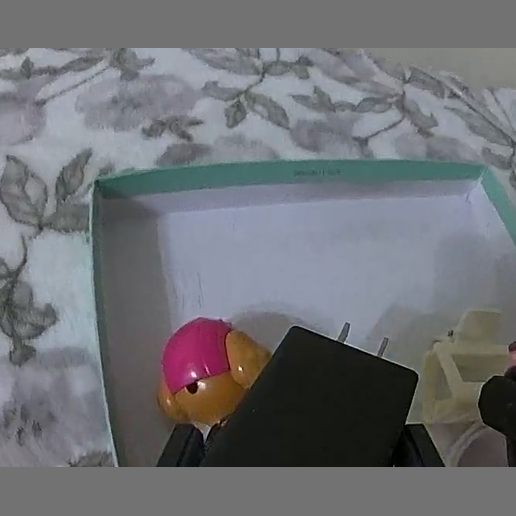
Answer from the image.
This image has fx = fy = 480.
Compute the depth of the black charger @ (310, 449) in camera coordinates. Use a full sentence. Along the camera's viewing axis, the black charger @ (310, 449) is 9.9 cm out.
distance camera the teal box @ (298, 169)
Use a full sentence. The camera is separated from the teal box @ (298, 169) by 23.8 cm.
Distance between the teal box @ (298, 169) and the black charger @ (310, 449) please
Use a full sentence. The 3D distance between the teal box @ (298, 169) and the black charger @ (310, 449) comes to 16.5 cm.
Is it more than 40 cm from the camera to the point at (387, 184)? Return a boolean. False
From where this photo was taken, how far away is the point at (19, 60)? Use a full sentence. The z-distance from the camera to the point at (19, 60) is 29.7 cm.
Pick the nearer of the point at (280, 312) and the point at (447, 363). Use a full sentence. Of the point at (280, 312) and the point at (447, 363), nearest the camera position is the point at (447, 363).
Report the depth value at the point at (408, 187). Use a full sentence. The distance from the camera to the point at (408, 187) is 26.7 cm.
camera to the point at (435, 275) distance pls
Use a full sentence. Measured from the camera, the point at (435, 275) is 24.5 cm away.
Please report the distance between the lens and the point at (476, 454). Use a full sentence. In camera coordinates, the point at (476, 454) has a depth of 19.0 cm.
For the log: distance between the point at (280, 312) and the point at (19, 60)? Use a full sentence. The 3D distance between the point at (280, 312) and the point at (19, 60) comes to 26.7 cm.
